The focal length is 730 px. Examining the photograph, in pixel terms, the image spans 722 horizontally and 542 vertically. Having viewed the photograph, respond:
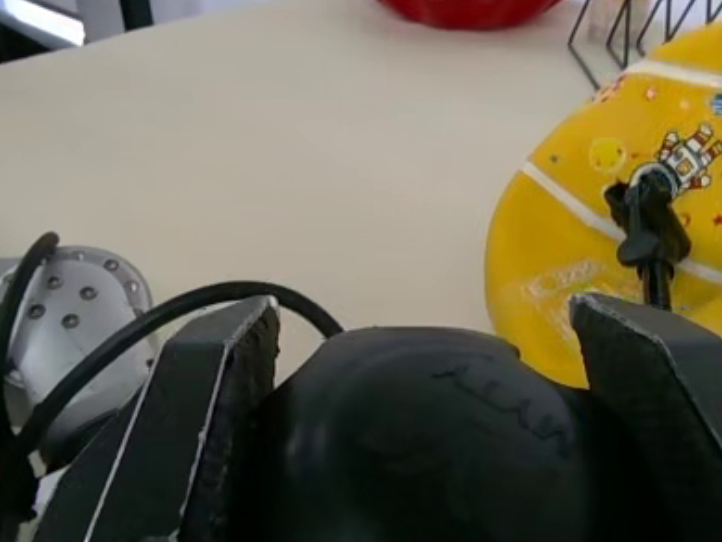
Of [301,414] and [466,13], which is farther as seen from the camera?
[466,13]

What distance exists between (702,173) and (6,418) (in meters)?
0.228

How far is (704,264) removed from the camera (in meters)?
0.207

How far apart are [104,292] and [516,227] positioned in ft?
0.493

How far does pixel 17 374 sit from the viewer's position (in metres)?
0.226

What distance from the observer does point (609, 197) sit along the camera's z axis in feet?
0.802

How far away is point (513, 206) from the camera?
280mm

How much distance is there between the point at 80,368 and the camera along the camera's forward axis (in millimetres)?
207

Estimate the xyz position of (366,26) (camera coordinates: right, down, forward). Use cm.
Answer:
(0.6, -27.3, 81.6)

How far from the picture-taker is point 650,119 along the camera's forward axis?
0.247m

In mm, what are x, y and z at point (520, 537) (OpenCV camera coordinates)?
(15, 24, 66)

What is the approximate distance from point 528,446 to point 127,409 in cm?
3.9

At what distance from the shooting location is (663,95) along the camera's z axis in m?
0.245

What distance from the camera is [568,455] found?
72 mm

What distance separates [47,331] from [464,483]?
0.640 ft

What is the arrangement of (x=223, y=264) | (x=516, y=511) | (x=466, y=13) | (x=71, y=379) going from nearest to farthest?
1. (x=516, y=511)
2. (x=71, y=379)
3. (x=223, y=264)
4. (x=466, y=13)

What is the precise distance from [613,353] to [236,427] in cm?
4.3

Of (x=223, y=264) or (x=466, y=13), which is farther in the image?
(x=466, y=13)

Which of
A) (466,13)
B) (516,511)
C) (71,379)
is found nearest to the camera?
(516,511)

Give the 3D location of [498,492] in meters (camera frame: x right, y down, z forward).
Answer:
(0.013, 0.021, 0.068)

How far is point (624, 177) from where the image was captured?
24.8 centimetres

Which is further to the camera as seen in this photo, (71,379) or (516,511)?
(71,379)
